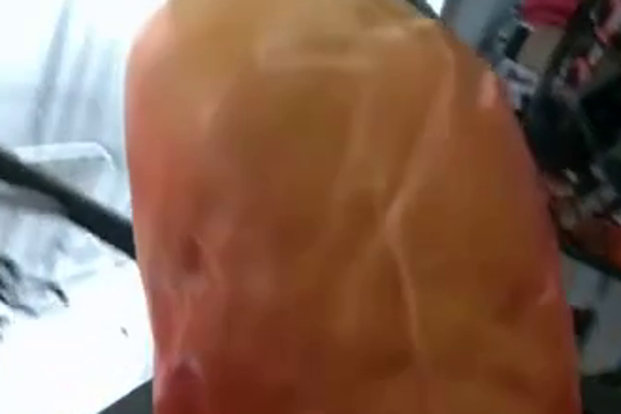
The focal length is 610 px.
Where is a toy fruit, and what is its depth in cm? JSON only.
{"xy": [367, 390], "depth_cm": 6.1}
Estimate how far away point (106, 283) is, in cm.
361.8
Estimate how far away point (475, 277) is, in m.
0.06
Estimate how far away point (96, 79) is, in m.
3.22
